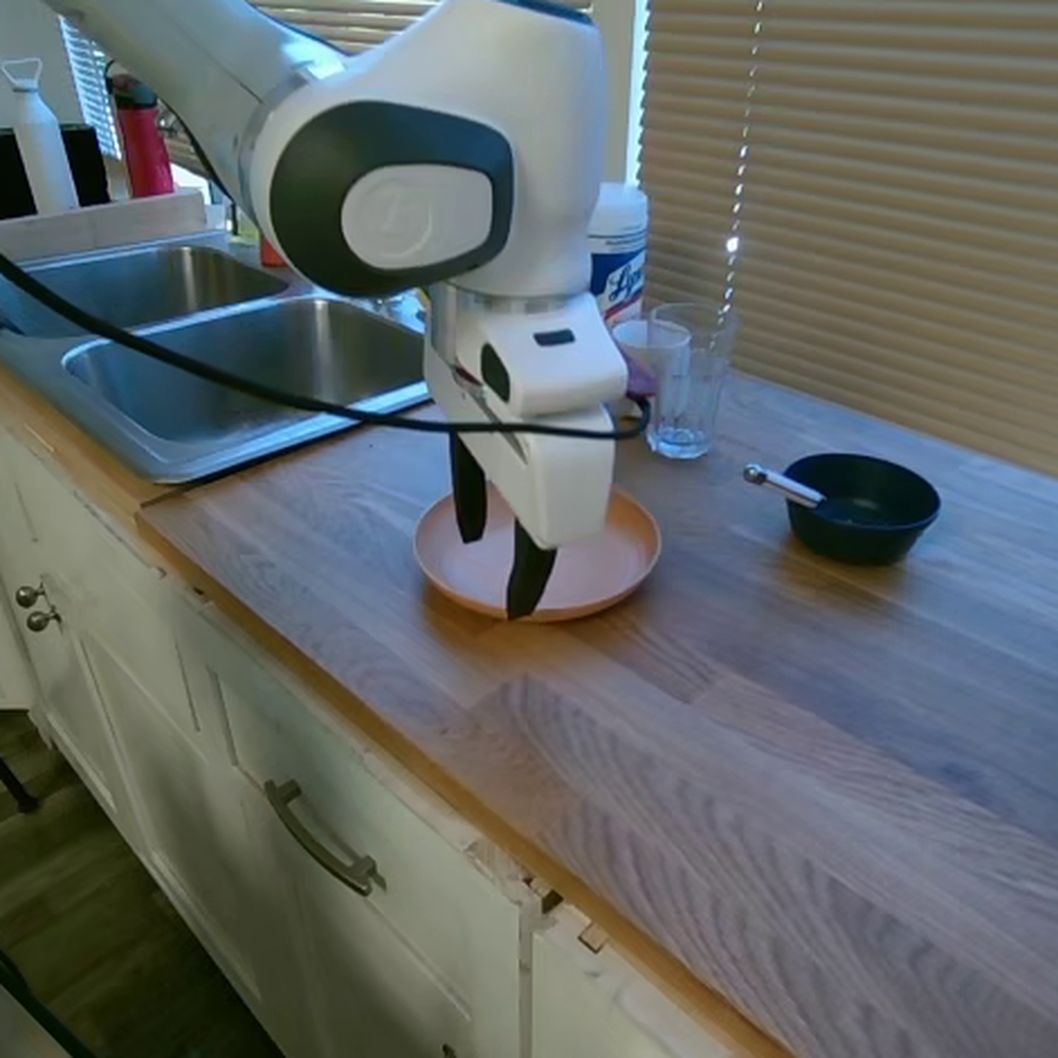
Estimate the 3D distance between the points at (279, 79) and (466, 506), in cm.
29.9
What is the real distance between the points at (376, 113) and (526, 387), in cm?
13.7
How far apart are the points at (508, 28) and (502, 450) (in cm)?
21.1
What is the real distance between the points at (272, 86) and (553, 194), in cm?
13.4
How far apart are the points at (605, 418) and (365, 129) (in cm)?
17.9
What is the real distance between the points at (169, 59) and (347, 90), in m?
0.113
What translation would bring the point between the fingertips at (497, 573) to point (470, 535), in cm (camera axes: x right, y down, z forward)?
-2.0, -2.6, 2.4
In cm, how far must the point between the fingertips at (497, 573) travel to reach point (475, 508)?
4.9
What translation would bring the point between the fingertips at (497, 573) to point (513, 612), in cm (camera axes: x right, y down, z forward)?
1.2, 2.2, -4.4
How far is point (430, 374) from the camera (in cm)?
60.0
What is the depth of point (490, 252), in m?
0.410
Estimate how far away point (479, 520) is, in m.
0.630
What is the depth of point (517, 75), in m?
0.387
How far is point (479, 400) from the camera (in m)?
0.525
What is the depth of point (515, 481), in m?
0.493
